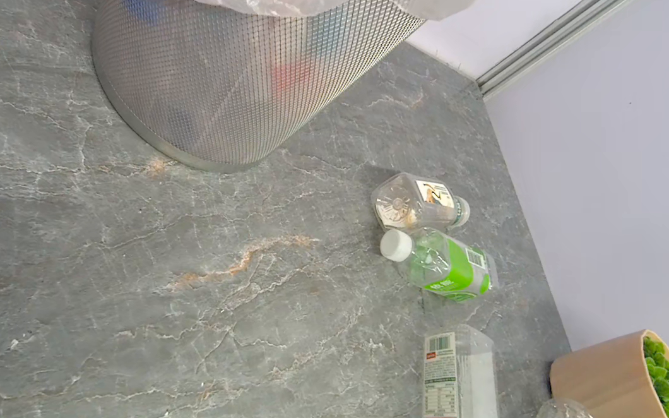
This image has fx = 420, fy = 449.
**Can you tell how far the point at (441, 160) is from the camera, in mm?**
720

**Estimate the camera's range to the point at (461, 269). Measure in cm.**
52.0

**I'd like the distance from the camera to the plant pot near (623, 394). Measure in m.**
0.574

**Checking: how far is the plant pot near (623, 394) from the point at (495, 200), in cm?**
31.9

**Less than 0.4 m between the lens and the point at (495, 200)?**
no

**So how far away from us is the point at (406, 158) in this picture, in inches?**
25.7

